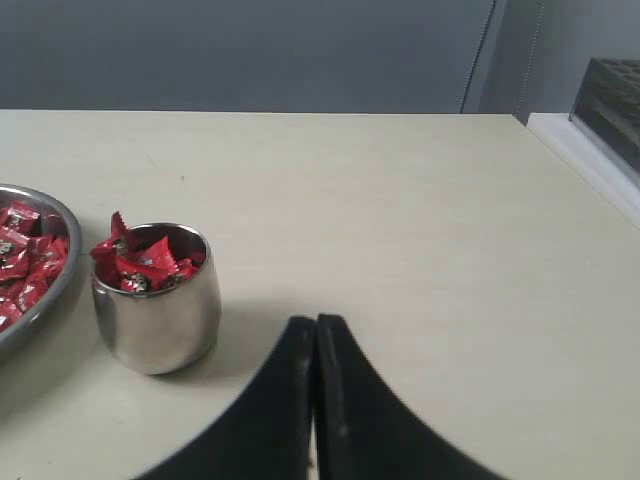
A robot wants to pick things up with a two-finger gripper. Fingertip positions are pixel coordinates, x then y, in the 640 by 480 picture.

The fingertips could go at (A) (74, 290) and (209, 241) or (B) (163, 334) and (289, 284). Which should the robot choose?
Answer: A

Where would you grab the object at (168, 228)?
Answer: [[73, 297], [232, 266]]

